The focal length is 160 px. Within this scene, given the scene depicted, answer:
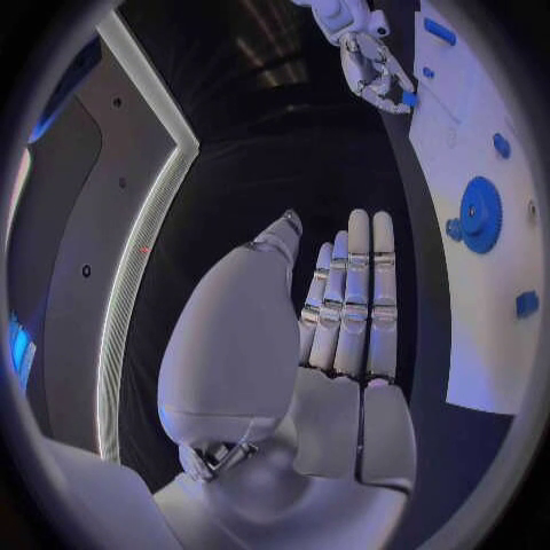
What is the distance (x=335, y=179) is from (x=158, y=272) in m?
1.181

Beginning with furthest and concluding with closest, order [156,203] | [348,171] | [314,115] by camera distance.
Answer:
[156,203] → [314,115] → [348,171]

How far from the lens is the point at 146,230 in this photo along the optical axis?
994 millimetres

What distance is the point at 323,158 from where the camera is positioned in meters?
0.684

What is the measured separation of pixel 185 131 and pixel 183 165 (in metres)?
0.308

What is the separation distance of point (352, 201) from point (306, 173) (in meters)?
0.252

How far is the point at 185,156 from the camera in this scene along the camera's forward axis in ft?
3.948

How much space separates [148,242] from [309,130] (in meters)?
1.380

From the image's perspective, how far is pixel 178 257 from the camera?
872 mm

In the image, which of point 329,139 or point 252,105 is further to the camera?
point 252,105

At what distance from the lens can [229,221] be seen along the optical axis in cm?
79.4

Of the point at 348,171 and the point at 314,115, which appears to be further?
the point at 314,115

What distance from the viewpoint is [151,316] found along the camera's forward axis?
2.678ft

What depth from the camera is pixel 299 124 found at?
0.852 metres

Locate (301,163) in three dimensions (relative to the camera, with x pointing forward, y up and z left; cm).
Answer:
(72.6, 46.8, -12.4)

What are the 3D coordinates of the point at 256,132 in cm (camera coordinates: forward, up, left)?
(100.5, 88.7, 16.9)

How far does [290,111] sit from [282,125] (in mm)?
138

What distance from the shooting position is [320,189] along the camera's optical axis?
63.7cm

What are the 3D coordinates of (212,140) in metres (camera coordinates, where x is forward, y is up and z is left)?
(1.260, 1.090, 0.657)

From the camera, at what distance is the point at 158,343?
2.449ft

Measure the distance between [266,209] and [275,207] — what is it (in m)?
0.049

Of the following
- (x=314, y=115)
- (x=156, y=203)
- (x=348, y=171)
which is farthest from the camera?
(x=156, y=203)

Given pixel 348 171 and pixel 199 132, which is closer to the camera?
pixel 348 171
